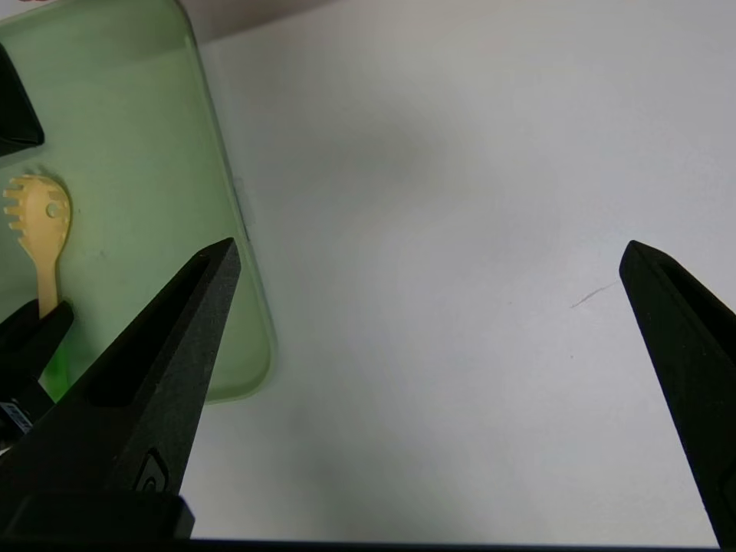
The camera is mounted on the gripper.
Estimate how far from the lens pixel (x=287, y=369) is. A rough figure will do.
Answer:
0.34 m.
Which lies at the greater depth: pixel (x=523, y=156) or pixel (x=134, y=335)?
Answer:
Pixel (x=523, y=156).
ok so pixel (x=693, y=167) and pixel (x=135, y=147), which one is further away from the camera in this shot
Answer:
Pixel (x=135, y=147).
